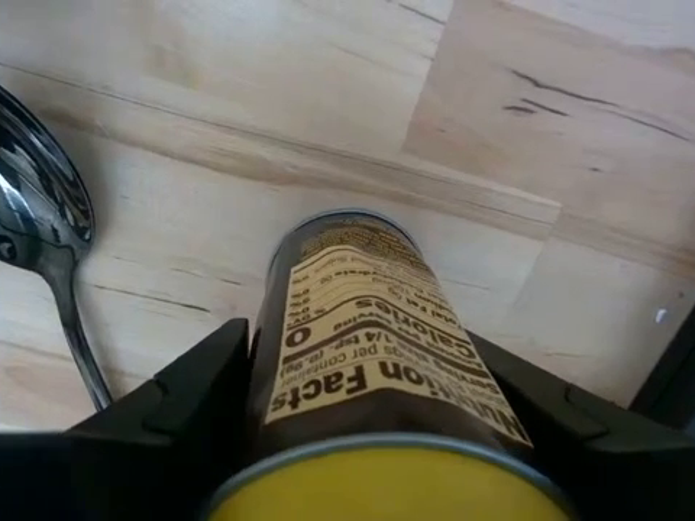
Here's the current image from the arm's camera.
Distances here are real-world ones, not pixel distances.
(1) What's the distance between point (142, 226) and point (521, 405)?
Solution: 0.114 m
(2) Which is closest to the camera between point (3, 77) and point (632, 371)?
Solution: point (3, 77)
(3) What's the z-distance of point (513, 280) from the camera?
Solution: 0.153 m
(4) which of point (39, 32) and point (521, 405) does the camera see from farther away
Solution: point (39, 32)
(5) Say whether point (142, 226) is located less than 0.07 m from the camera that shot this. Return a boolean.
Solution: false
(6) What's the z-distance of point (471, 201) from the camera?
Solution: 0.143 m
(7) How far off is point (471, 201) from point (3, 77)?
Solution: 0.137 m
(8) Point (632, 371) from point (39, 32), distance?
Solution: 0.210 m
